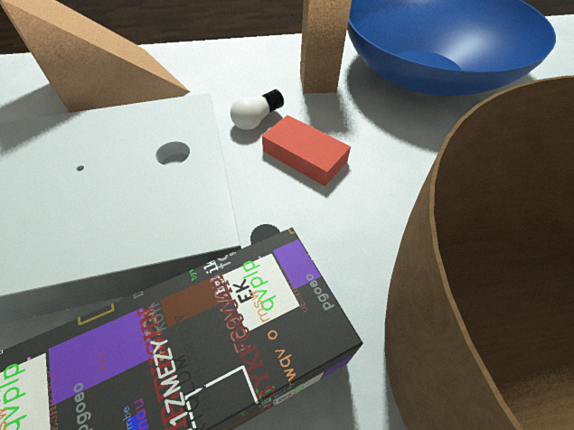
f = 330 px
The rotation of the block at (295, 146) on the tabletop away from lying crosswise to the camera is 37 degrees.
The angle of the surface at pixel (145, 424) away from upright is 90 degrees.
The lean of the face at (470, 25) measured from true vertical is 47 degrees.
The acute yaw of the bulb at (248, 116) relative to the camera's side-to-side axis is 39 degrees.
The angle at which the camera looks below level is 56 degrees.
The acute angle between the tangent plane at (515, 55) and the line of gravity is 43 degrees.
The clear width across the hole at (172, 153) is 2 centimeters.
